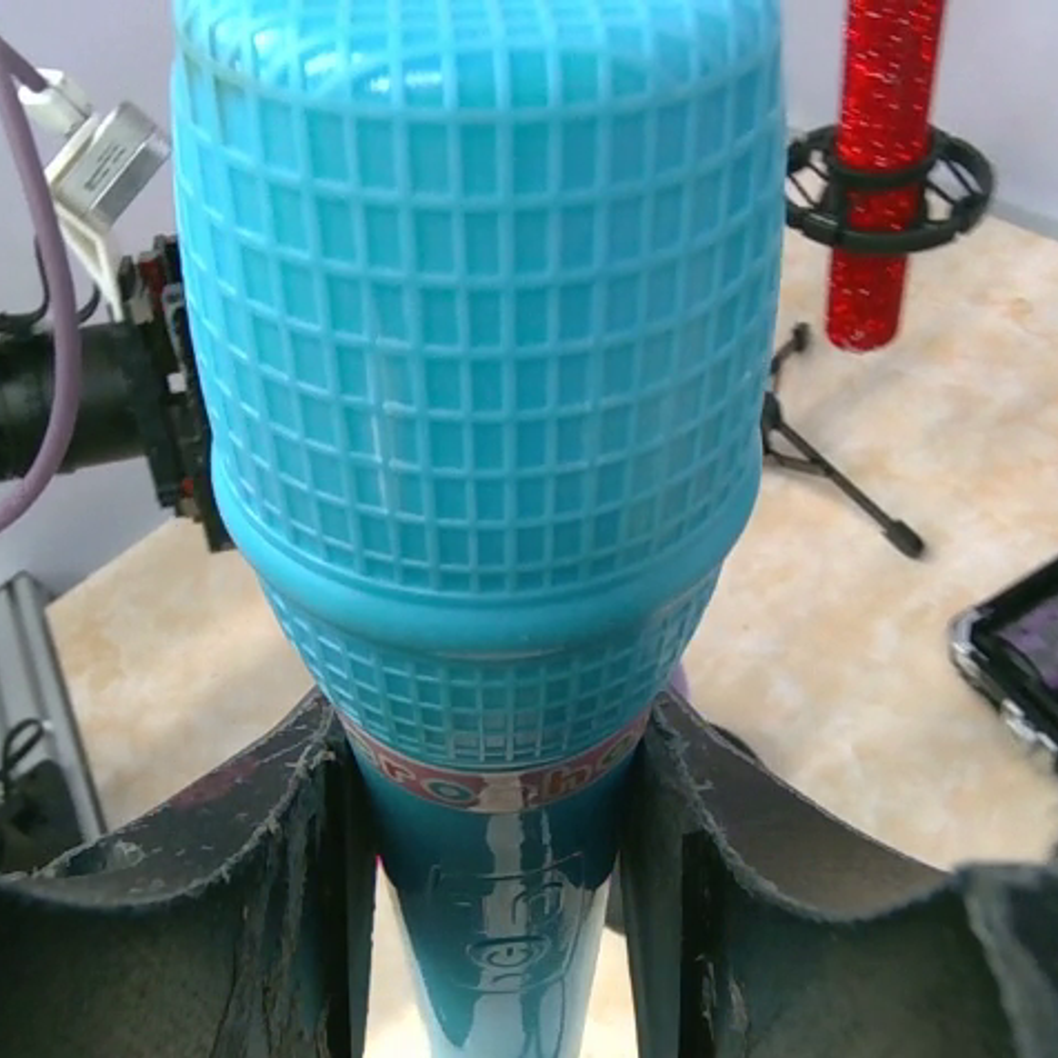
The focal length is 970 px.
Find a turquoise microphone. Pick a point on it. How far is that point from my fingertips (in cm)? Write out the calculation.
Where the fingertips would meet: pixel (505, 673), depth ~ 14.9 cm
Turquoise microphone: pixel (481, 172), depth ~ 5.6 cm
Forward = object depth - fingertip depth = 5.6 - 14.9 = -9.3 cm
Right of the fingertips ~ 0.1 cm
Down from the fingertips ~ -4.2 cm
Total distance = sqrt(forward**2 + right**2 + down**2) = sqrt((-9.3)**2 + 0.1**2 + (-4.2)**2) = 10.2 cm
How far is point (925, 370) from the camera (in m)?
0.590
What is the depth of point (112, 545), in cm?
80.6
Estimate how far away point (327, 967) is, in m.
0.087
